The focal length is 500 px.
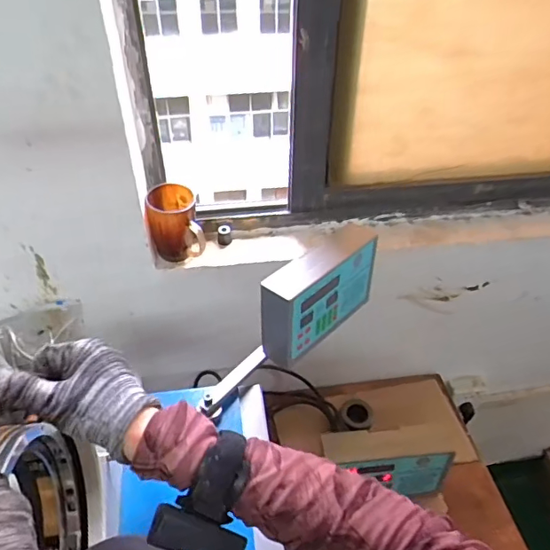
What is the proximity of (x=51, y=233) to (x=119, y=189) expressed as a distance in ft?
0.446

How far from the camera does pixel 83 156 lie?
708 millimetres

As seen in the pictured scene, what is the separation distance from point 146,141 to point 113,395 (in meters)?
0.511

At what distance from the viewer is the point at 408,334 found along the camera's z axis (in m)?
1.044

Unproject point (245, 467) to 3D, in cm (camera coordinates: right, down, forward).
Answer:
(-2.2, 14.3, 36.9)

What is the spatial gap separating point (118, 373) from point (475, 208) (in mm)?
784

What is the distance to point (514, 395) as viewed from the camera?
1.341m

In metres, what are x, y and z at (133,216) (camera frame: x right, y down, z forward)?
(-0.220, -0.092, 0.777)

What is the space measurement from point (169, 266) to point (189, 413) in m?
0.501

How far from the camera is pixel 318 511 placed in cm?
36.0

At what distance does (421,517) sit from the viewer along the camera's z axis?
14.19 inches

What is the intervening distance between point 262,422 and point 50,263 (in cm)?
42.8

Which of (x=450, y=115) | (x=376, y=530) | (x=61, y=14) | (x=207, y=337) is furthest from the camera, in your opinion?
(x=207, y=337)

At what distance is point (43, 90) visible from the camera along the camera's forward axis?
2.077 feet

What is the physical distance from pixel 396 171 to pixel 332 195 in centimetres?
12.5

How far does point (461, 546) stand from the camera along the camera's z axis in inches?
13.37

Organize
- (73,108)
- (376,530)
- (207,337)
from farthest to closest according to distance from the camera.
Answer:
(207,337)
(73,108)
(376,530)

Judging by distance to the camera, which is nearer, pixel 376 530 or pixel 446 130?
pixel 376 530

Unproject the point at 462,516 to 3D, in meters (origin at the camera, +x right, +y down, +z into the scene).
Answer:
(0.351, 0.452, 0.933)

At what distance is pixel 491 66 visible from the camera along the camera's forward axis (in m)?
0.801

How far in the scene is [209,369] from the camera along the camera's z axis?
3.346ft

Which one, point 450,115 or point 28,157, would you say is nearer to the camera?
point 28,157

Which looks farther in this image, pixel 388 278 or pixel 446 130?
pixel 388 278
